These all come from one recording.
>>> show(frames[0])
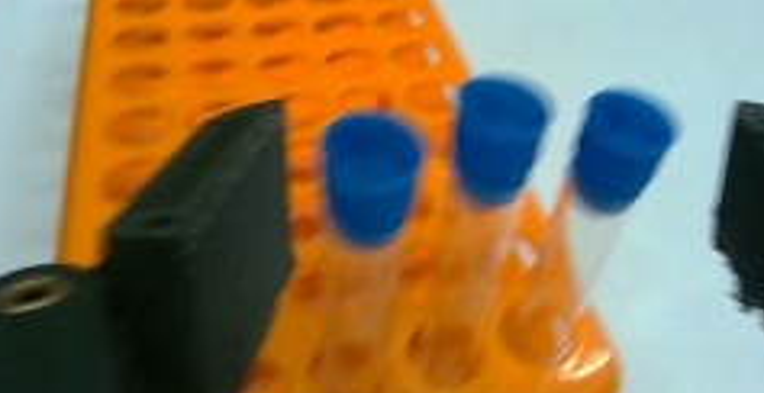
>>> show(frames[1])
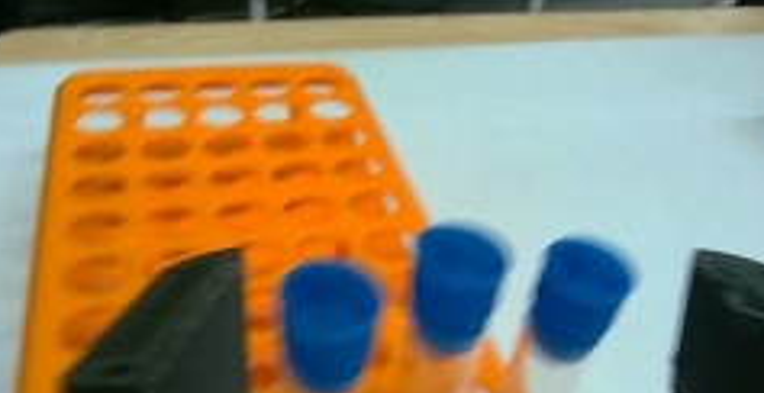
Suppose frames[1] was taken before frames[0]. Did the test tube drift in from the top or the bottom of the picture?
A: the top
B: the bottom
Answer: B: the bottom
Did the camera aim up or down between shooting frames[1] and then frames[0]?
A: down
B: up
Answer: A: down
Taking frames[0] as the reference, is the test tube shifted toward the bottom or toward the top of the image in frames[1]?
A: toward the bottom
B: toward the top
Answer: A: toward the bottom
